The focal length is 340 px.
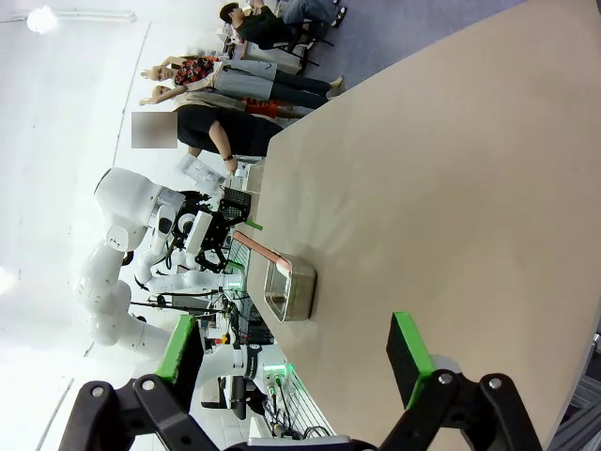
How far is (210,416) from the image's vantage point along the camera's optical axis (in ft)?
10.61

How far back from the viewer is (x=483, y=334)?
0.903 ft

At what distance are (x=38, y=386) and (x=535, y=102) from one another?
14.599ft

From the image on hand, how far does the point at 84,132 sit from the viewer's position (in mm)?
3766

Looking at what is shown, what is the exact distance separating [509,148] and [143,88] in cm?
475.1

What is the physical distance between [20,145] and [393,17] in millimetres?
4723

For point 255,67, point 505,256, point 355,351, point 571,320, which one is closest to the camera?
point 571,320

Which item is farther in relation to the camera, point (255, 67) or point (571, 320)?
point (255, 67)

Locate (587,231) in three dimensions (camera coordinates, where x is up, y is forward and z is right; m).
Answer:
(0.000, 0.190, 0.212)

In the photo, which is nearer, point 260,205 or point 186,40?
point 260,205

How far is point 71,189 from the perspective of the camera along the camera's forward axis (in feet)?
12.46

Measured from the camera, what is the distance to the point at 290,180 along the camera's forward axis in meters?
0.91

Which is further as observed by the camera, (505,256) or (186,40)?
(186,40)

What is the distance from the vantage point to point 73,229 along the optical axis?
3.87 metres

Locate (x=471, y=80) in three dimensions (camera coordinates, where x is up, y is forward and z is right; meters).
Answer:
(0.169, 0.321, 0.189)

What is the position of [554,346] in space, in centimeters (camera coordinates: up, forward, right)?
(-8.8, 20.2, 19.5)

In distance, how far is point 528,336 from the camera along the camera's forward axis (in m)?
0.23

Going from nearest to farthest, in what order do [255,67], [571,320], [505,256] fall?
[571,320] → [505,256] → [255,67]

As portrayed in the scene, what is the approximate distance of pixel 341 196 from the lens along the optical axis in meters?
0.61

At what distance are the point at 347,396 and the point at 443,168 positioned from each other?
0.36 metres

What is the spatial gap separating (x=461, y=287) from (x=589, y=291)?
0.465 ft

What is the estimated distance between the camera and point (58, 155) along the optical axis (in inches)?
144.48

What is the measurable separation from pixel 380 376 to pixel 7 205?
517.3cm
